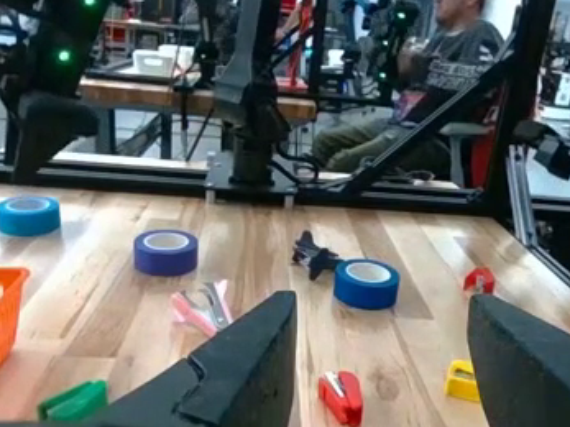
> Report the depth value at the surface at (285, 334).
Approximately 8.9 centimetres.
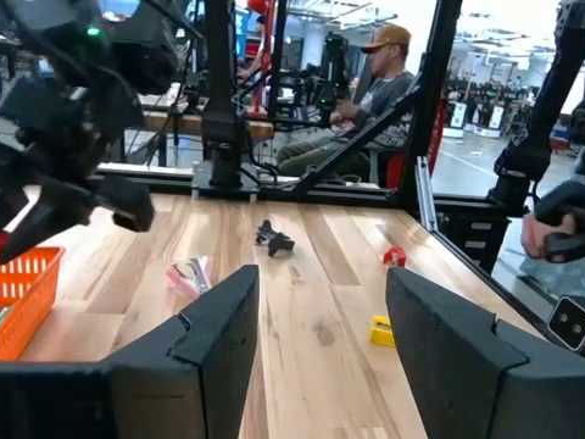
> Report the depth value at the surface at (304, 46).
Approximately 314.3 centimetres.
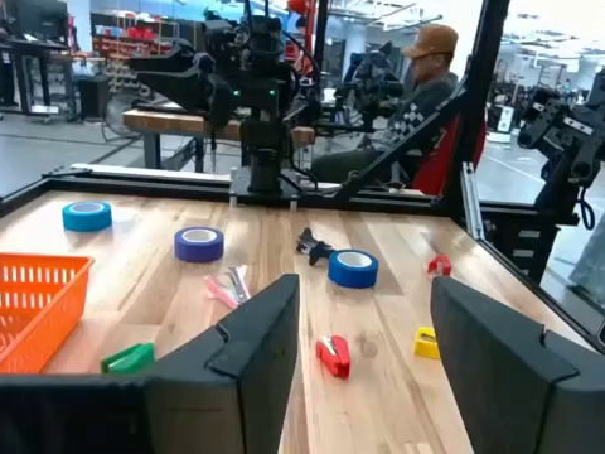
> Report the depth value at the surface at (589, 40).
Approximately 341.4 centimetres.
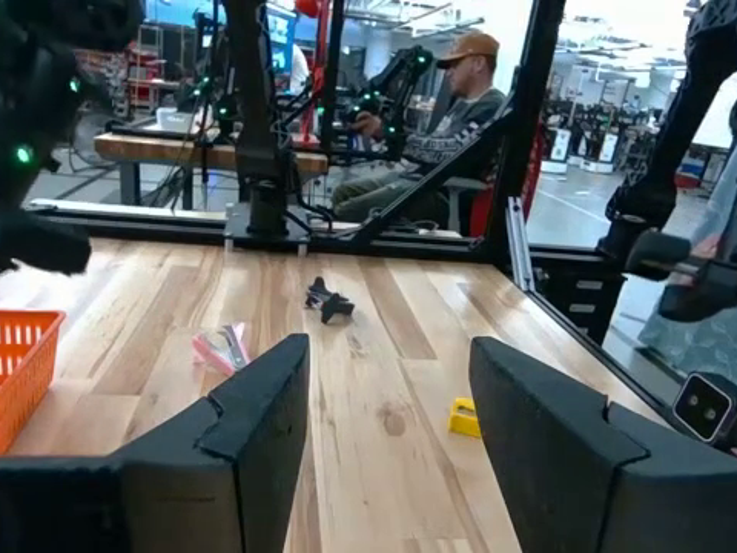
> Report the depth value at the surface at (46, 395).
Approximately 36.8 centimetres.
